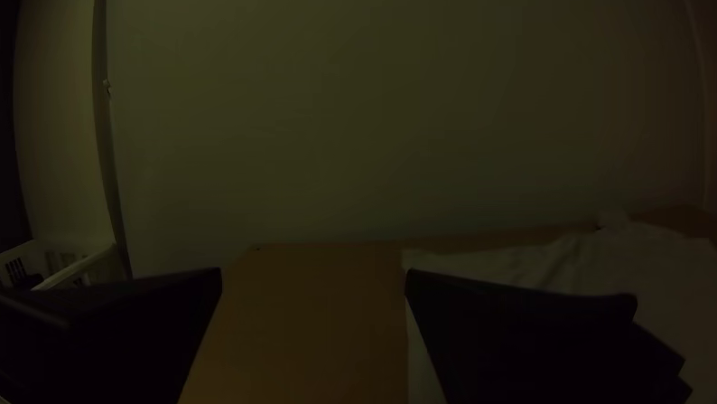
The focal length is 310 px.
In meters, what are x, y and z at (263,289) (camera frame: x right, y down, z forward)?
(-0.127, 0.121, 0.400)

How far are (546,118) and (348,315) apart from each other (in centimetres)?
52.9

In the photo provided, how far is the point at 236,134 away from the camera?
556 mm

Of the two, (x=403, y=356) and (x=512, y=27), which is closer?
(x=403, y=356)

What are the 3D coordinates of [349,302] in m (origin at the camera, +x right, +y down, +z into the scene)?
(-0.009, 0.121, 0.366)

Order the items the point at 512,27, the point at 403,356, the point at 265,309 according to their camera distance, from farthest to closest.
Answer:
the point at 512,27, the point at 265,309, the point at 403,356

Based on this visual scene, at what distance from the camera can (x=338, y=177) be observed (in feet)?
1.889

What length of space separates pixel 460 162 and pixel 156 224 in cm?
66.5

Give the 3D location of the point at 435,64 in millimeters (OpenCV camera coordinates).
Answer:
(147, -247, 519)

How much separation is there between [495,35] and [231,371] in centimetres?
66.2

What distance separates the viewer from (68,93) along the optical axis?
1.715ft

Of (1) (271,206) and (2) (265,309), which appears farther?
(1) (271,206)

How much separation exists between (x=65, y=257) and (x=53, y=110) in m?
0.465

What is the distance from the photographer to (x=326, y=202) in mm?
587

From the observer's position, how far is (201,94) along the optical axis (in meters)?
0.537

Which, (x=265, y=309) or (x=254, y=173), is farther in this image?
(x=254, y=173)

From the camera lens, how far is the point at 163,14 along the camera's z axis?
0.491 meters

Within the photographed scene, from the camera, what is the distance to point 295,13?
19.67 inches

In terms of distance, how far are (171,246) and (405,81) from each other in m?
0.612

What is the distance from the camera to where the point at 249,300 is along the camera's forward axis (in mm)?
374

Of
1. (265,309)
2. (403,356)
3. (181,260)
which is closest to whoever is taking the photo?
(403,356)

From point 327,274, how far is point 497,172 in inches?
14.76

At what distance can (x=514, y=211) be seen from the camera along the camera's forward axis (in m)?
0.585
